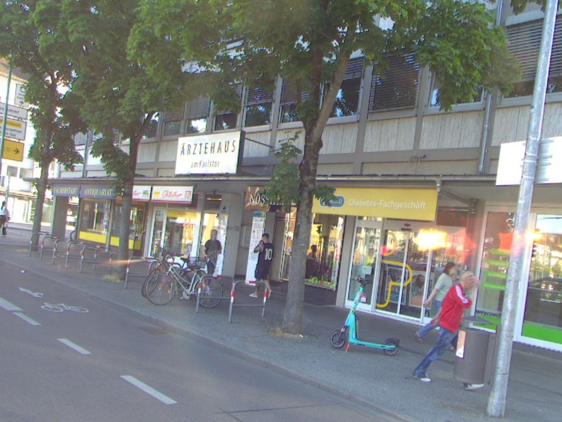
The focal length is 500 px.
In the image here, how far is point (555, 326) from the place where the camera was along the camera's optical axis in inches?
384

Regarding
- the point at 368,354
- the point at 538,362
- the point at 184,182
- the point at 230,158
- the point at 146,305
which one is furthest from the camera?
the point at 184,182

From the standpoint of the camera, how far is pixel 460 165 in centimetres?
1176

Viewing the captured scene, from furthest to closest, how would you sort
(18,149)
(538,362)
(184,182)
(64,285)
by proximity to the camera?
(18,149) > (184,182) > (64,285) > (538,362)

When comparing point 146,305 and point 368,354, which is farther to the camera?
point 146,305

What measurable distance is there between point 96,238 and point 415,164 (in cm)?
1791

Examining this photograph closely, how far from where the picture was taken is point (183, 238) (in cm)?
2230

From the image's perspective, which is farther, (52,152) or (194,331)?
(52,152)

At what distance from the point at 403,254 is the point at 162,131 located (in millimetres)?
11746

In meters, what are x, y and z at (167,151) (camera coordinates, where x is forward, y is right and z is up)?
(21.25, -4.72, 2.34)

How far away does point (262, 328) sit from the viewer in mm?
9295

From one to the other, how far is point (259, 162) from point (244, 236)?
9.14ft

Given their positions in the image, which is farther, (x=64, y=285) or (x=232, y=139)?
(x=232, y=139)

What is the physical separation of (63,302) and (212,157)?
7.05 metres

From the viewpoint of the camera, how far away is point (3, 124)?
21014 mm

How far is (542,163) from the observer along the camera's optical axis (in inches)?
227

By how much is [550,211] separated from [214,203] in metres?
12.2

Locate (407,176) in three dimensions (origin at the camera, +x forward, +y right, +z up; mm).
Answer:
(12780, 3242, 839)

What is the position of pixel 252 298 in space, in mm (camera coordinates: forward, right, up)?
(13577, -769, -2316)

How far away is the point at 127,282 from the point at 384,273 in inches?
289

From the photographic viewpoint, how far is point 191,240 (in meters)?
19.6

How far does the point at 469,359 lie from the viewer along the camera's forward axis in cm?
551

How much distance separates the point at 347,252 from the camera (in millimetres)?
13701
